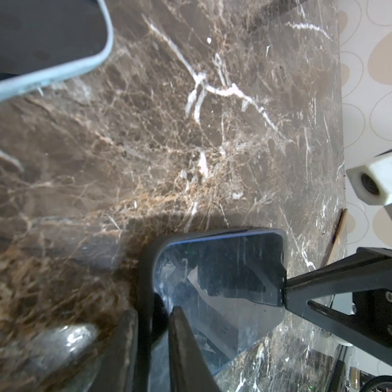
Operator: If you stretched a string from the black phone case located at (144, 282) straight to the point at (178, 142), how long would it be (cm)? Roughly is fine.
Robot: Looks like 7 centimetres.
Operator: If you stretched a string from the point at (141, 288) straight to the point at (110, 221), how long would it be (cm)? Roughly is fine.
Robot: Looks like 3 centimetres.
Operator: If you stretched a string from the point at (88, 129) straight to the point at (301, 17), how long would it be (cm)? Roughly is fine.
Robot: Looks like 35 centimetres.
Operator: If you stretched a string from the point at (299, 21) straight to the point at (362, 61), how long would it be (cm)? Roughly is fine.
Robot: Looks like 36 centimetres.
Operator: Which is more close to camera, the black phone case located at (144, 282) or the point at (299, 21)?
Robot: It's the black phone case located at (144, 282).
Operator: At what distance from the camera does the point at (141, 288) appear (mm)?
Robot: It's roughly 94 millimetres from the lens.
